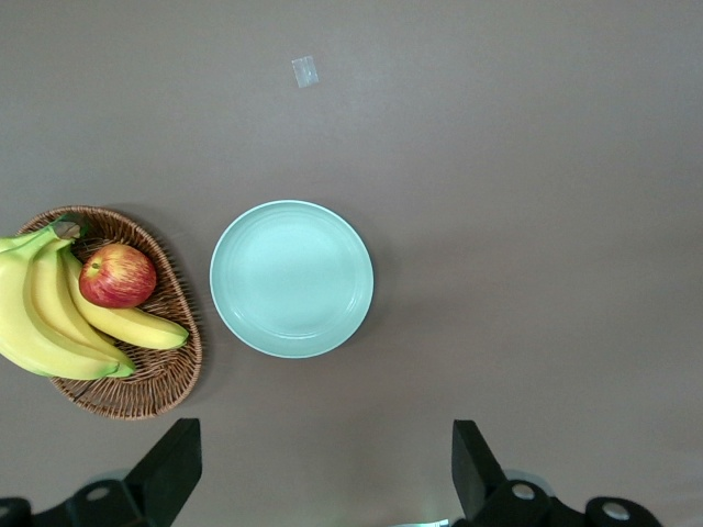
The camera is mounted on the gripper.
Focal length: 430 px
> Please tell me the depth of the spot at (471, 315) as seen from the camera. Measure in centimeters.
Approx. 55.1 centimeters
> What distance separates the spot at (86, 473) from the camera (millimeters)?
Approx. 603 millimeters
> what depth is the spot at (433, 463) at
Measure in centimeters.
Approx. 60.2 centimeters
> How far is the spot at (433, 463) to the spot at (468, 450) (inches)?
Approx. 20.9 inches
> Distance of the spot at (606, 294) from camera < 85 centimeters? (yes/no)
Yes
